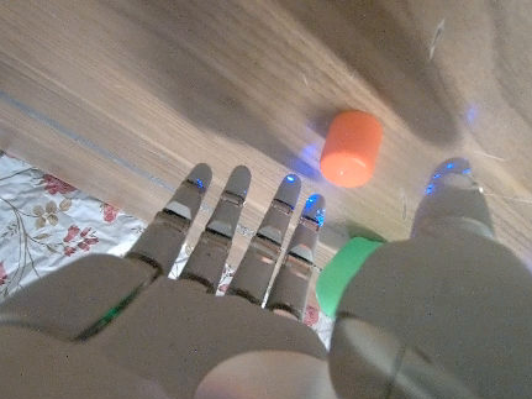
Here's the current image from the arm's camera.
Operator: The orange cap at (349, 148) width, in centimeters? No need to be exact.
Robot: I'd say 3 centimeters.
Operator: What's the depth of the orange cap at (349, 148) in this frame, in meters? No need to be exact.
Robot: It's roughly 0.13 meters from the lens.
